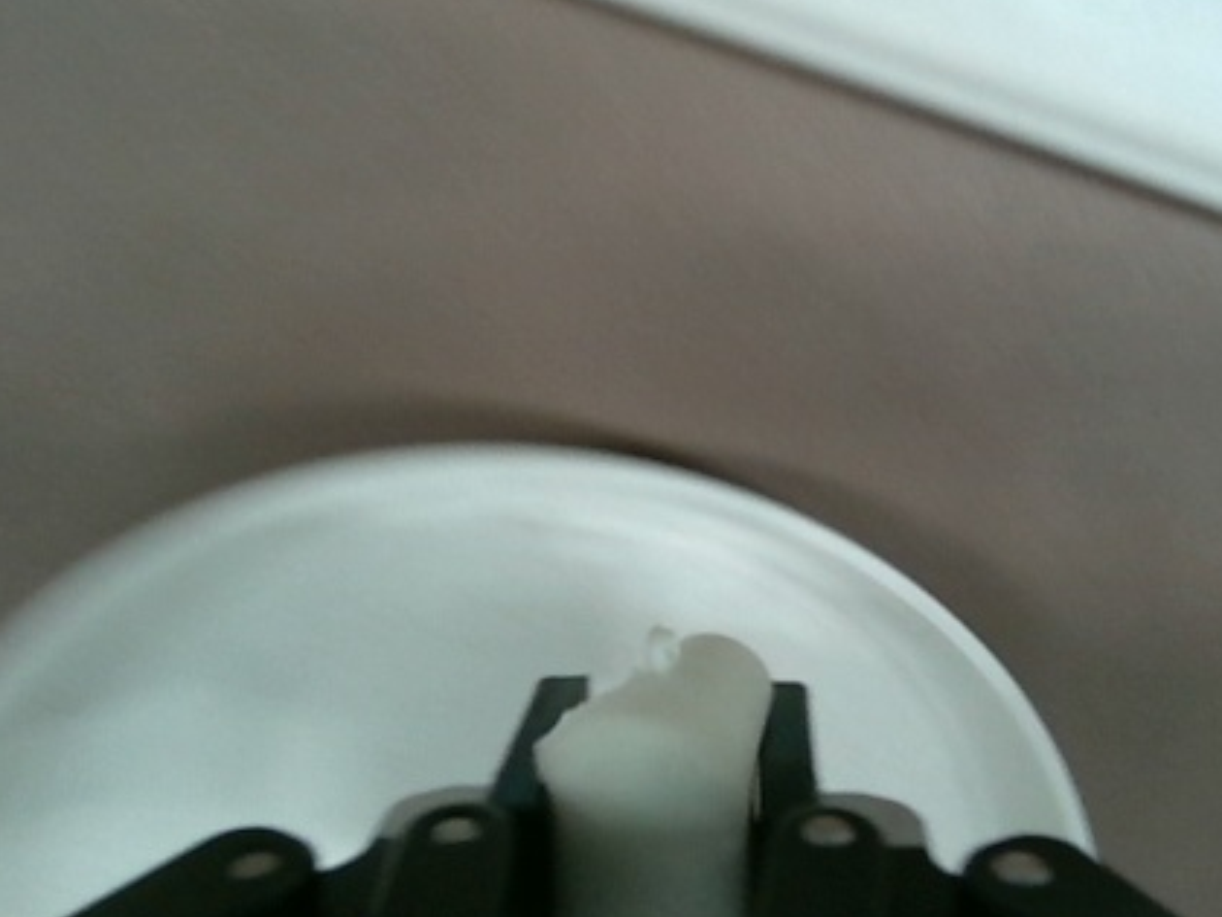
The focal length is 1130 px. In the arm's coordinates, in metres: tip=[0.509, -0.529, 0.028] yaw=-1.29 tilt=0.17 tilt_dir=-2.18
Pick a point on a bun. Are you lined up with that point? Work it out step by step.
Bun: at (659, 807)
Going straight down, the gripper lands at: (668, 791)
Offset right in the image ≈ -0.003 m
Offset up in the image ≈ 0.024 m
Image right, in the arm's axes = (cos(yaw), sin(yaw)) = (cos(-1.29), sin(-1.29)) = (0.277, -0.961)
Image up, in the arm's axes = (-sin(yaw), cos(yaw)) = (0.961, 0.277)
Move = offset right * image right + offset up * image up = -0.003 * (0.277, -0.961) + 0.024 * (0.961, 0.277) = (0.022, 0.010) m
Goal = tip + move = (0.509, -0.529) + (0.022, 0.010) = (0.531, -0.519) m
Distance to move = sqrt(0.022^2 + 0.010^2) = 0.024 m
Lined up (within 0.02 m)? 0.024 >= 0.02, so no
